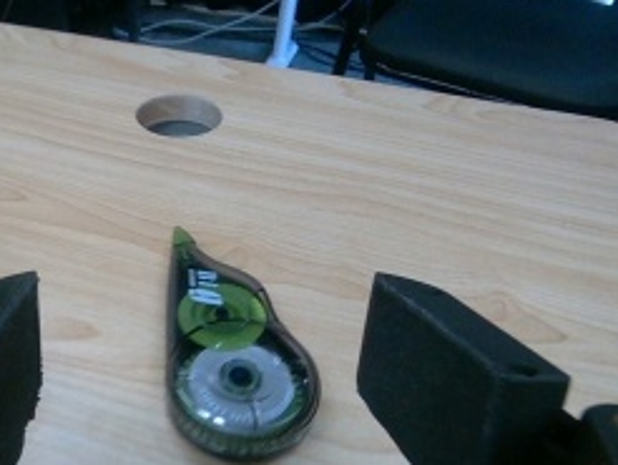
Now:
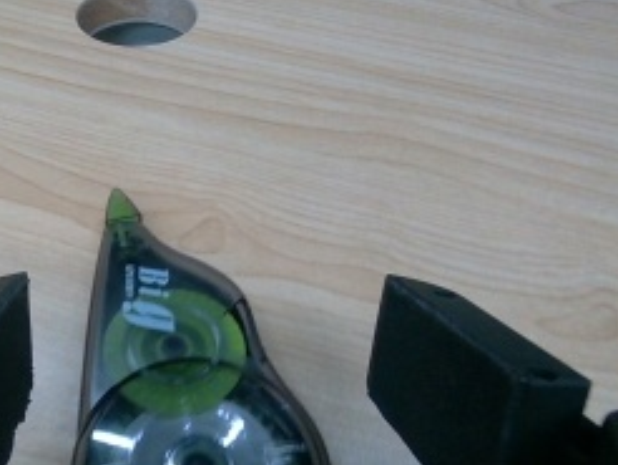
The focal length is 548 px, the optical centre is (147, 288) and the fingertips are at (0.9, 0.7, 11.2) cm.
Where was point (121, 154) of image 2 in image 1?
[175, 207]
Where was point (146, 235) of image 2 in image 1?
[199, 253]
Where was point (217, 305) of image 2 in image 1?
[246, 292]
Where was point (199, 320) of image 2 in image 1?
[236, 300]
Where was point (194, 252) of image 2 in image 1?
[230, 264]
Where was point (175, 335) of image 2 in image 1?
[222, 307]
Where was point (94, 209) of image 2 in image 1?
[160, 241]
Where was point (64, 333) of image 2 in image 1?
[147, 313]
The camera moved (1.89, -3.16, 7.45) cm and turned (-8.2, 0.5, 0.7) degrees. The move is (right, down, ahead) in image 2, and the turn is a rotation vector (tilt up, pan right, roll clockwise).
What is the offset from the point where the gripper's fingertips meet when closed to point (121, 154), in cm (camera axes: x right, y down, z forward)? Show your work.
Match in image 1: (175, 207)
Lens distortion: small
Without the rotation = (175, 207) rotated by (8.2, -0.5, -0.7) degrees = (170, 124)
Parallax in x = 170 - 121 = 49 px
Pixels from centre = 170 - 147 = 23 px
Depth = (focal length * move right - pixels from centre * move ahead) / parallax = (548 * 1.89 - 23 * 7.45) / 49 = (1035.72 - 171.35) / 49 = 864.37 / 49 = 17.6 cm
Right of the camera = (x - centre x) * depth / focal length = (121 - 147) * 17.6 / 548 = -0.8 cm
Down from the camera = (y - centre y) * depth / focal length = (154 - 288) * 17.6 / 548 = -4.3 cm
Offset = (right, down, depth) - fingertips = (-0.8, -4.3, 17.6) - (0.9, 0.7, 11.2) = (-1.7, -5.0, 6.4) cm
Between the fingers? no
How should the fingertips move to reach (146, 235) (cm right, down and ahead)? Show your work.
Match in image 1: (199, 253)
Lens distortion: small
Without the rotation = (199, 253) rotated by (8.2, -0.5, -0.7) degrees = (194, 172)
Parallax in y = 172 - 235 = -63 px
Pixels from centre = 172 - 288 = -116 px
Depth = (focal length * move down - pixels from centre * move ahead) / parallax = (548 * (-3.16) - (-116) * 7.45) / (-63) = (-1731.68 - (-864.2)) / (-63) = -867.48 / (-63) = 13.8 cm
Right of the camera = (x - centre x) * depth / focal length = (146 - 147) * 13.8 / 548 = 0.0 cm
Down from the camera = (y - centre y) * depth / focal length = (235 - 288) * 13.8 / 548 = -1.3 cm
Offset = (right, down, depth) - fingertips = (0.0, -1.3, 13.8) - (0.9, 0.7, 11.2) = (-0.9, -2.0, 2.6) cm
Between the fingers? no
